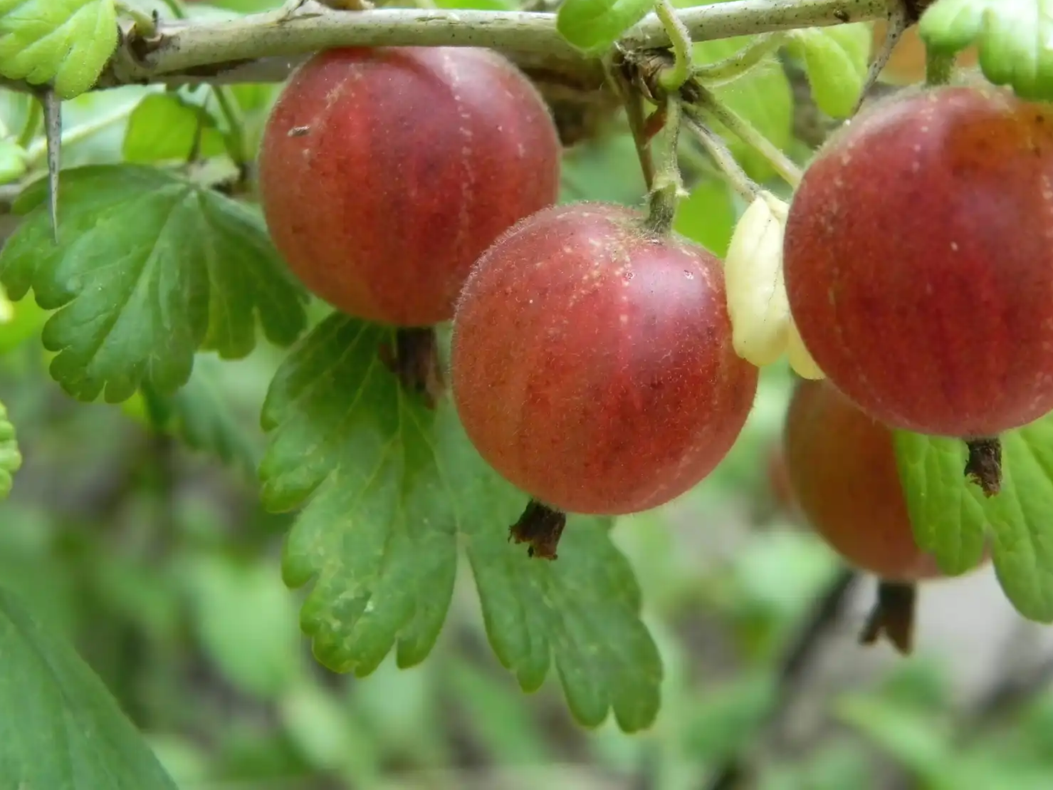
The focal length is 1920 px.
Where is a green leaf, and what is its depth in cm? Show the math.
Position in the image: (416, 532)
Opposite edges: (269, 400), (651, 716)
Apparent size = sqrt((651 - 269)^2 + (716 - 400)^2) = 496 px
Physical size ≈ 2.9 cm
Distance = focal length * physical size / apparent size = 1920 * 2.9 / 496 = 11.2 cm
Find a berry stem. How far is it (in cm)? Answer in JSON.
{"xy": [667, 172], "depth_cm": 10.3}
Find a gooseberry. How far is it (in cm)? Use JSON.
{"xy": [961, 258], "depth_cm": 8.8}
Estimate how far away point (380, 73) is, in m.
0.105
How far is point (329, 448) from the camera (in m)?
0.112
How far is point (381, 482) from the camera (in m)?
0.113
